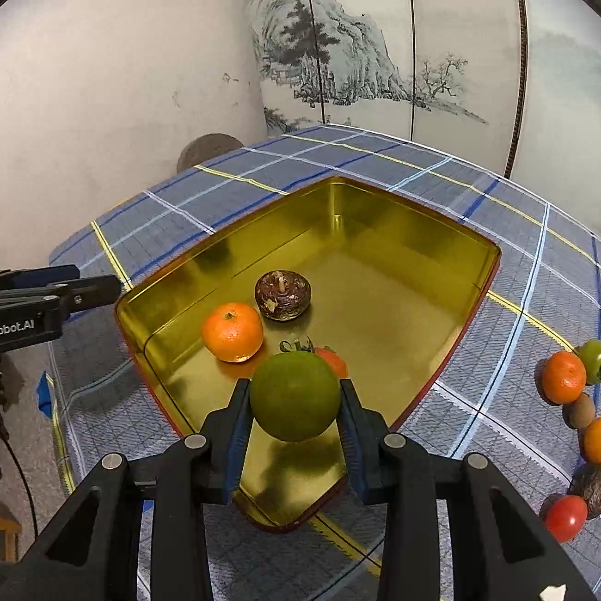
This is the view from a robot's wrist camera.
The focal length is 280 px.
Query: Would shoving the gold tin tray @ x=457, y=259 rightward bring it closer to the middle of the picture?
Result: no
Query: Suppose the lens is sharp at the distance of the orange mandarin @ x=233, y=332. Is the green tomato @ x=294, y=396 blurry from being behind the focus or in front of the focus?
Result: in front of the focus
